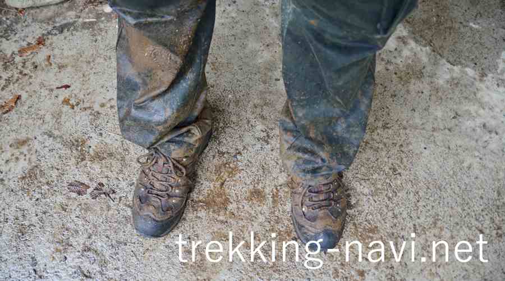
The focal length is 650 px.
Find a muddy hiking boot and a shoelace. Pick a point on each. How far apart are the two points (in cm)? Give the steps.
Muddy hiking boot: at (161, 193), depth ≈ 134.9 cm
Shoelace: at (159, 175), depth ≈ 135.4 cm
Difference in the image plane ≈ 3.6 cm
Depth difference = 135.4 − 134.9 = 0.5 cm
Straight-line distance = √(difference in the image plane² + depth difference²) = √(3.6² + 0.5²) = 3.6 cm
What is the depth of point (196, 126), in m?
1.33
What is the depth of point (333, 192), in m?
1.36
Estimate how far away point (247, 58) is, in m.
1.59
